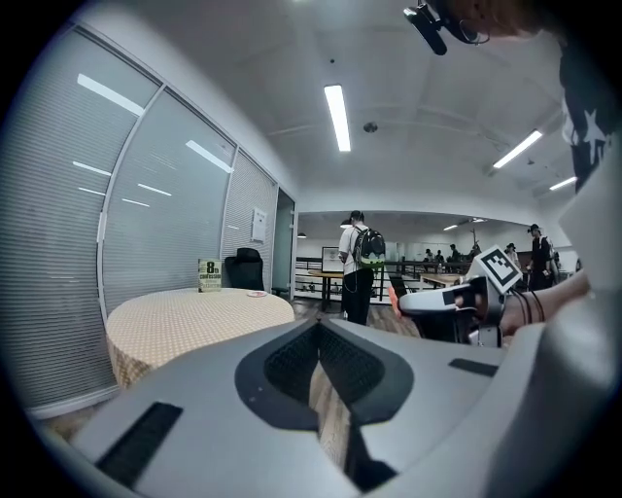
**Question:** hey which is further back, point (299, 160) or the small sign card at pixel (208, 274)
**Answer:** Point (299, 160)

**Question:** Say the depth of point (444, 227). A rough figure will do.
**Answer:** 12 ft

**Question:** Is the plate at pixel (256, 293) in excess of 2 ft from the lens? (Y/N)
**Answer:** Y

